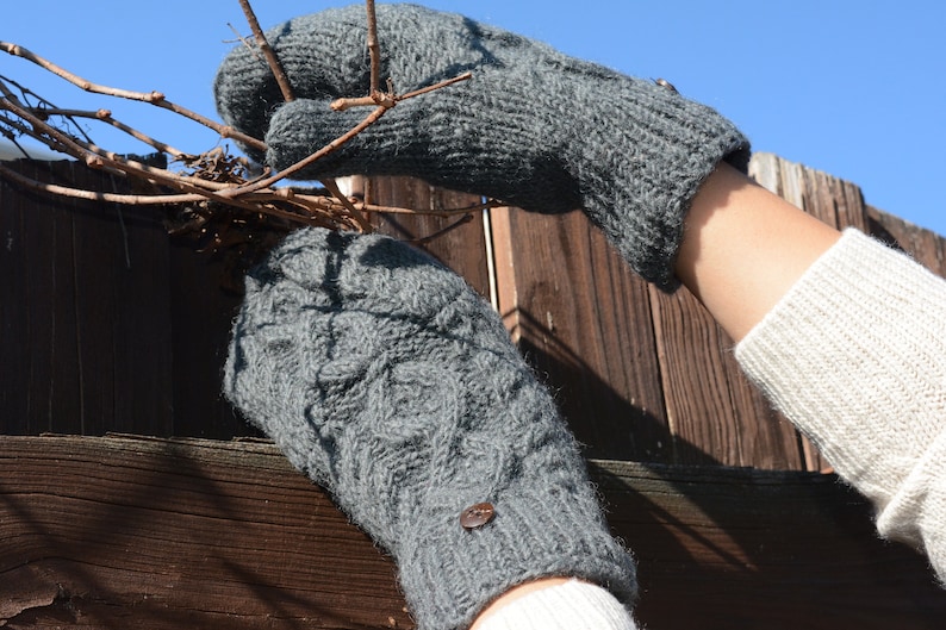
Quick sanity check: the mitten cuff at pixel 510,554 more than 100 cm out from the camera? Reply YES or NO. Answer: NO
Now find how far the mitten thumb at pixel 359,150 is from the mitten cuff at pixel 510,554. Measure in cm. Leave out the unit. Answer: 18
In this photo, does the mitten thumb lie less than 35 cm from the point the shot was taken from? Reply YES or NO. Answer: NO
